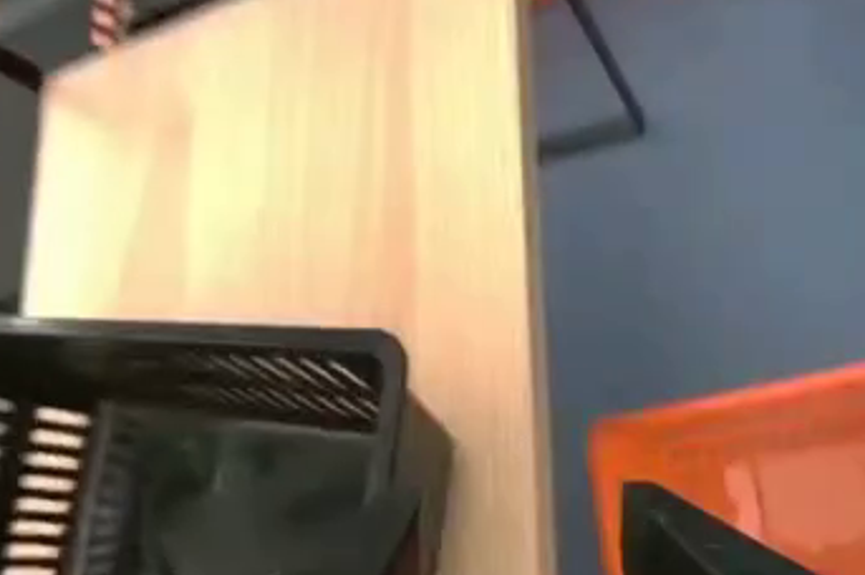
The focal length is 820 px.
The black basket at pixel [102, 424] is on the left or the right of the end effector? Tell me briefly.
Pretty sure it's left.

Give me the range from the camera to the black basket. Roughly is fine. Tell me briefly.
About 10 inches.

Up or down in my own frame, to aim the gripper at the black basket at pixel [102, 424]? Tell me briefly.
Move down.

